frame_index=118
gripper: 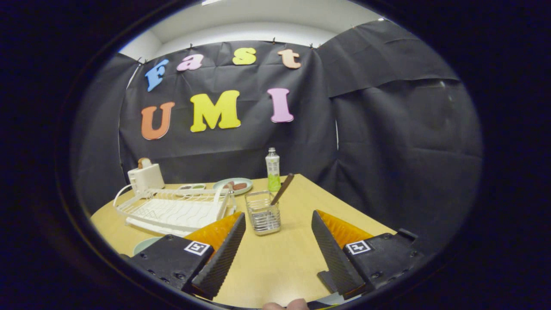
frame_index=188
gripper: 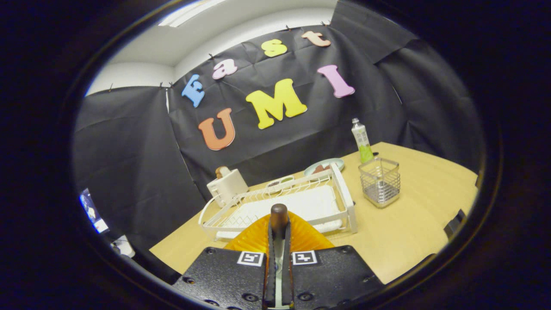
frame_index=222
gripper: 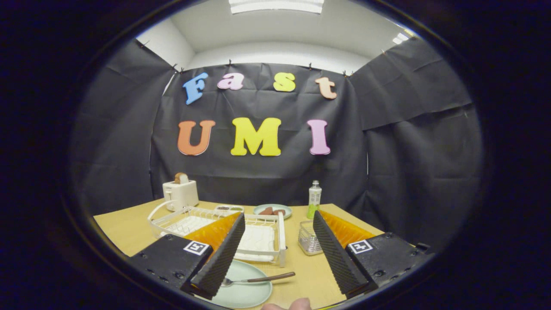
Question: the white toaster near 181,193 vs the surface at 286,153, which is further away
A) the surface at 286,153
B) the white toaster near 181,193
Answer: A

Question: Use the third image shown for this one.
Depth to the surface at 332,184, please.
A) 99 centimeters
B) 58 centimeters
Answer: A

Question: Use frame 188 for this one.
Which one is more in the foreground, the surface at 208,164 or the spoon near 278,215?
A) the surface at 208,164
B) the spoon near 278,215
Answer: B

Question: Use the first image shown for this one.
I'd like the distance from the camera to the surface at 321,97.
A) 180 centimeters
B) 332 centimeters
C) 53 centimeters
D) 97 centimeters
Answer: D

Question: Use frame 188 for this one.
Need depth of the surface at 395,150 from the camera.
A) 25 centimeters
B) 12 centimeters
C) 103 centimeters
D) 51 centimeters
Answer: D

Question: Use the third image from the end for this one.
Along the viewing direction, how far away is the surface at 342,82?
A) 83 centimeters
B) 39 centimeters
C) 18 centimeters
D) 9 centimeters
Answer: A

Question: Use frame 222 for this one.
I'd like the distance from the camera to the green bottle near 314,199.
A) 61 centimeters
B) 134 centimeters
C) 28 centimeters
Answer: A

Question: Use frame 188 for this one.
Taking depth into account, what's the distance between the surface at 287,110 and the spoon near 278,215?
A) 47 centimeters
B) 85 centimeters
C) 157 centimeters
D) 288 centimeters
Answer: B

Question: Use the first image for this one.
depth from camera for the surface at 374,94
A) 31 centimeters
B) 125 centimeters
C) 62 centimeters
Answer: C

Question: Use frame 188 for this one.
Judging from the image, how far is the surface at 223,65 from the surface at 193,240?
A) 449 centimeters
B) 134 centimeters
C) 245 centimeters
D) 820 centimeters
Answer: B

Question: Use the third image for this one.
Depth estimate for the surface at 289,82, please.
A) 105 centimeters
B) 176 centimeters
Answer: A

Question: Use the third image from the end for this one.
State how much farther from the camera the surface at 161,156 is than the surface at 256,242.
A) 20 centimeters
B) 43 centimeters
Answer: B

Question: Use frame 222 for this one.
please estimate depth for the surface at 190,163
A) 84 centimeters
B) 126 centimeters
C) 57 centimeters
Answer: A

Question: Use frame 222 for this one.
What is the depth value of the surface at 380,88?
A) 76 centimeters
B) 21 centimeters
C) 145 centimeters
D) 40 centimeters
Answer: A

